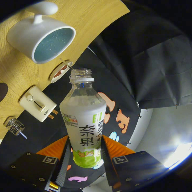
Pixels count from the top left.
Is the separation between the surface at <68, 126> and the camera under 17 centimeters?
Answer:
Yes.
Pick the nearer of the dial seen at <29, 97> and the bottle seen at <84, 120>.
Answer:
bottle
Find the distance between the surface at <141, 105> and the camera. Give it in centimetres. Digits only.
Answer:
133.8
Now find how far the dial seen at <29, 97> is from the bottle seen at <84, 120>. Give it in centimetres. Digits only.
Answer:
34.2
What's the camera depth reading for the surface at <131, 46> (centimetres)? Digits only.
Answer:
62.7
Relative to the camera, is the surface at <70, 99> nearer than the surface at <107, 94>?
Answer:
Yes.
Distance of the surface at <68, 126> relative to the surface at <107, 94> (centimetres)? Digits only.
Answer:
82.8
Give me the depth of the surface at <77, 111>. Give it in centimetres. Digits only.
Answer:
8.0
